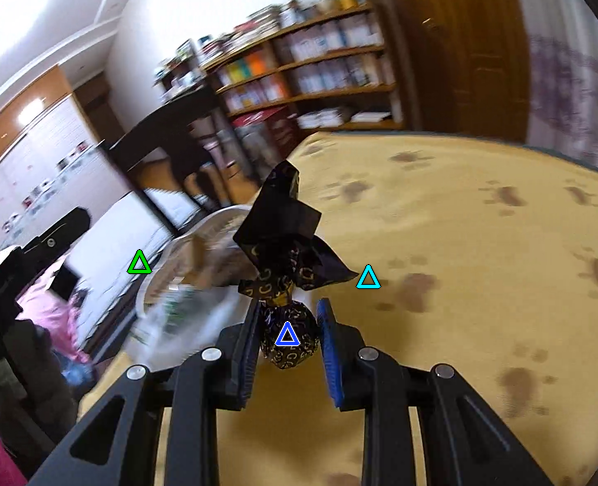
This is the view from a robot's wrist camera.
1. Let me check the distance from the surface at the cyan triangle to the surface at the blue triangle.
15.6 cm.
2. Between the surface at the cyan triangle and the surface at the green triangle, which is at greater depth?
The surface at the green triangle.
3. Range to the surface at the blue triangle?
11.2 cm.
